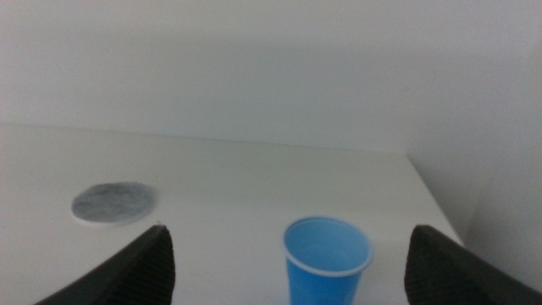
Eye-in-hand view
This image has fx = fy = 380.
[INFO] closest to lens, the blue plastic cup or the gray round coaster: The blue plastic cup
